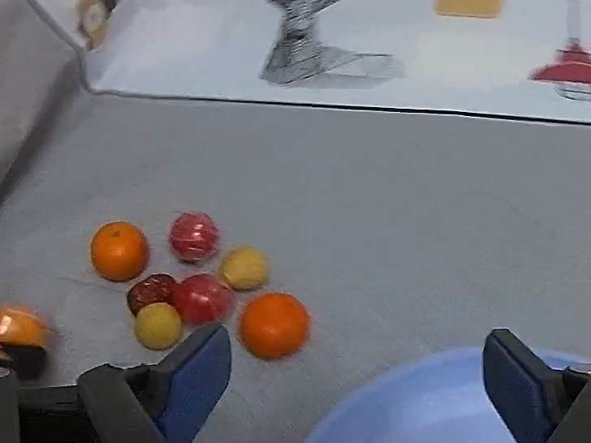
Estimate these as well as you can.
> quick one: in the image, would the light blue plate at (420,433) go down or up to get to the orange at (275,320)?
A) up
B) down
A
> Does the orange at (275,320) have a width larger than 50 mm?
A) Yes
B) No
B
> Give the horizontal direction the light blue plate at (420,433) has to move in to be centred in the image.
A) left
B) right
A
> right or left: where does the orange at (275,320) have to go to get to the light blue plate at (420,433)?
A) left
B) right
B
